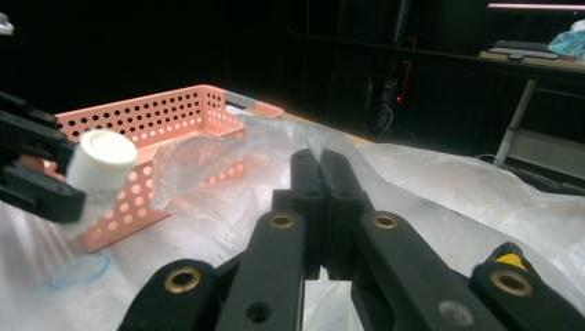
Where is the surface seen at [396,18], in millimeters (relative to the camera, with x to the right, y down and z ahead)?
(634, -889, 1807)

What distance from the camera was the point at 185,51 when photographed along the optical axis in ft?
3.623

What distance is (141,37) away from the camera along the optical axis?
3.182ft

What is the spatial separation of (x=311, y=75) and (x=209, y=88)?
1.173 metres

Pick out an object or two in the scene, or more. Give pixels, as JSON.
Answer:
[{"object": "clear plastic bag", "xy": [427, 186]}]

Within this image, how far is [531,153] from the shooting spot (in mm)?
1382

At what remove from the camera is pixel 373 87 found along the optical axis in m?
1.909

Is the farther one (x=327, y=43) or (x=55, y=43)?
(x=327, y=43)

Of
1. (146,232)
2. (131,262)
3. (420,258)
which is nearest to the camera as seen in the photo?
(420,258)

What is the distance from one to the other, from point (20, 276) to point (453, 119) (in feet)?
6.073

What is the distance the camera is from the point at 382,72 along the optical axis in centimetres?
192.5

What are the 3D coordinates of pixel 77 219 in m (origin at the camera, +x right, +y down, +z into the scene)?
(-0.122, 0.031, 0.170)

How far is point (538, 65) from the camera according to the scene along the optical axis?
83.3 cm

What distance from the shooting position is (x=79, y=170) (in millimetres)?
161

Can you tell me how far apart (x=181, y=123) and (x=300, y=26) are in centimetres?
113.5

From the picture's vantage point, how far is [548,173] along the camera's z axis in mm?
1365

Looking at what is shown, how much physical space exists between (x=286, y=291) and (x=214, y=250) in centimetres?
26.8

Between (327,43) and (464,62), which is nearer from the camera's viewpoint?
(464,62)
